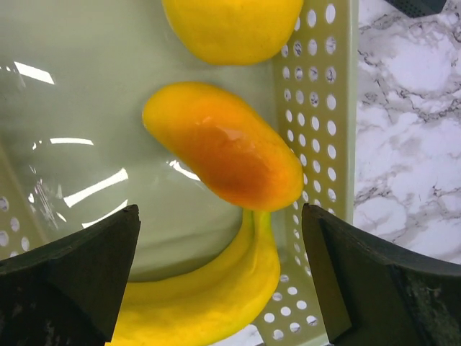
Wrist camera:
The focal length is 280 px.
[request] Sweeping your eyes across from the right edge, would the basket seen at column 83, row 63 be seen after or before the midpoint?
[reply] After
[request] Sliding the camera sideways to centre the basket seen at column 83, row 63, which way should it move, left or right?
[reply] Left
